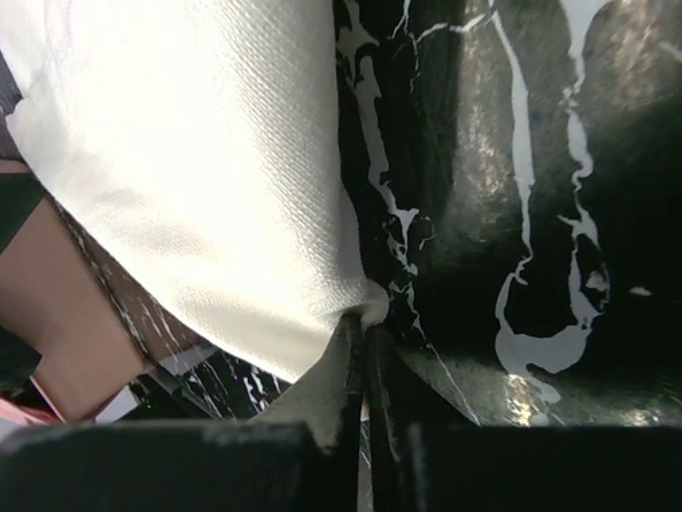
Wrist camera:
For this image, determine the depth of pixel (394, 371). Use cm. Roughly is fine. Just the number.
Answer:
10
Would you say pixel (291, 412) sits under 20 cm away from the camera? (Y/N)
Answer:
Y.
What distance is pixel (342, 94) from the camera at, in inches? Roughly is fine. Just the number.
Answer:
4
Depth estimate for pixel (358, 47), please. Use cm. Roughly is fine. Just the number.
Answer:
10
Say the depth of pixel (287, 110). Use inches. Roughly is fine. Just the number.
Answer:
4
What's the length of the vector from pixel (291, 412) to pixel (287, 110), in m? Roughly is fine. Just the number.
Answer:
0.06
